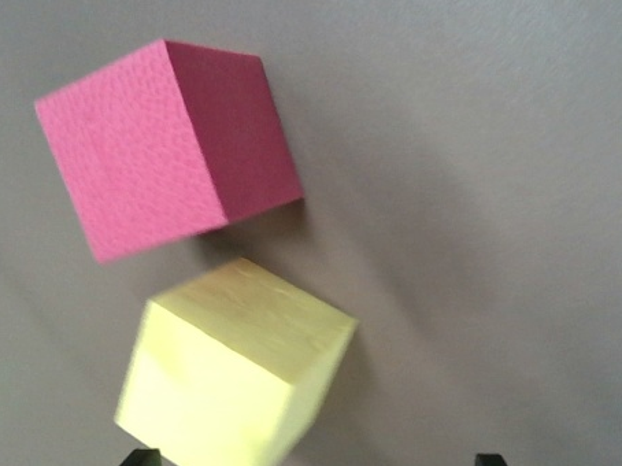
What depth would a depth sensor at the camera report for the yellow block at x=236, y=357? 17.8cm
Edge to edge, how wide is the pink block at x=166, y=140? 8.1cm
